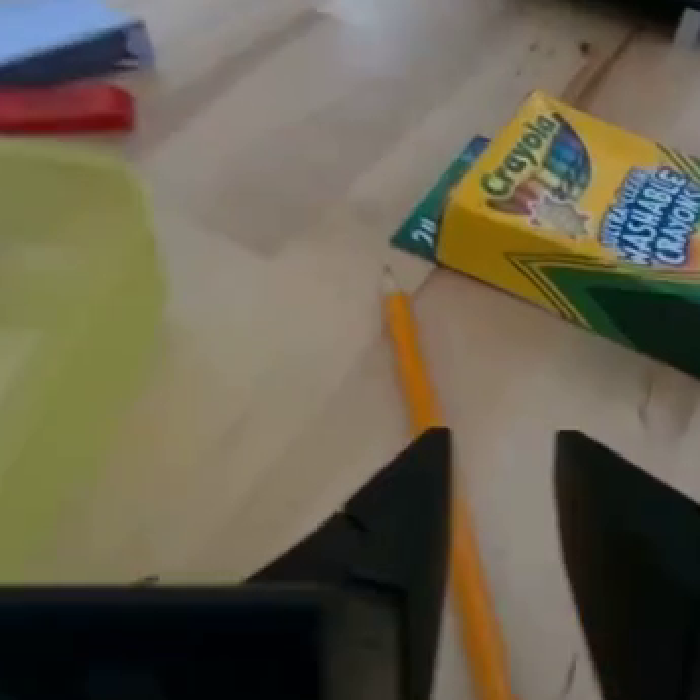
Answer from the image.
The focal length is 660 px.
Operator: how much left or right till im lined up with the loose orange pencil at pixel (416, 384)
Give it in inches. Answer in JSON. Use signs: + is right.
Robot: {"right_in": -0.8}
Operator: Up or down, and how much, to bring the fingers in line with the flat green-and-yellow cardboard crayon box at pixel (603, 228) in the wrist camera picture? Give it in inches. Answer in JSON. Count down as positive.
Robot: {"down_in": -0.9}
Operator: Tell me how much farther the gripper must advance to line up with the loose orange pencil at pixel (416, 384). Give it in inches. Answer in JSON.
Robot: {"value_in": 3.0}
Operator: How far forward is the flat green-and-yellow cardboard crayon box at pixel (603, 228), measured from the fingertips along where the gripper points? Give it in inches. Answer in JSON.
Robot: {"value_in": 4.2}
